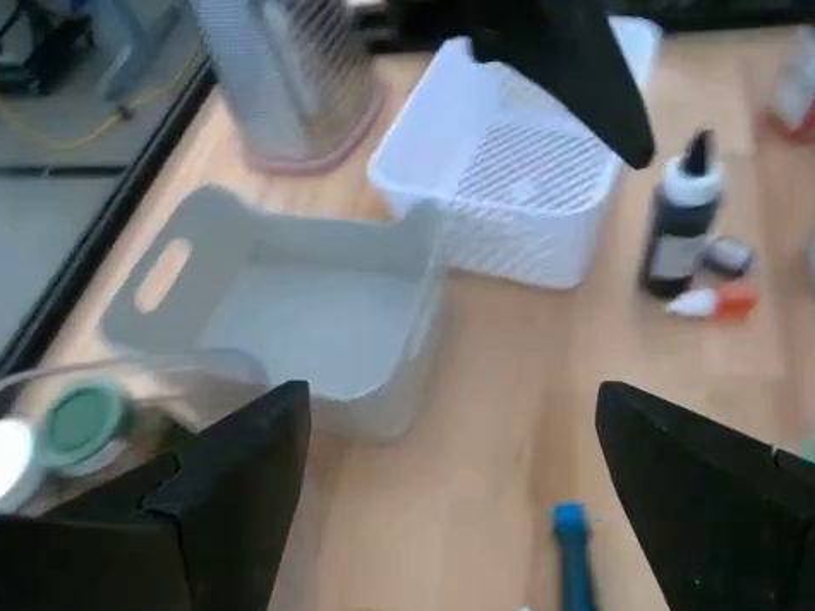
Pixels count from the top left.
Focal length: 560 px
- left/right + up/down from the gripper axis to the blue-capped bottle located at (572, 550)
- 2.8 inches to the right; 5.9 inches down
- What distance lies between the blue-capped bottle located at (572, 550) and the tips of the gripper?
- 8.1 inches
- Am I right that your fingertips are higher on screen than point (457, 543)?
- yes
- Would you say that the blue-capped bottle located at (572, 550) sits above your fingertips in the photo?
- no
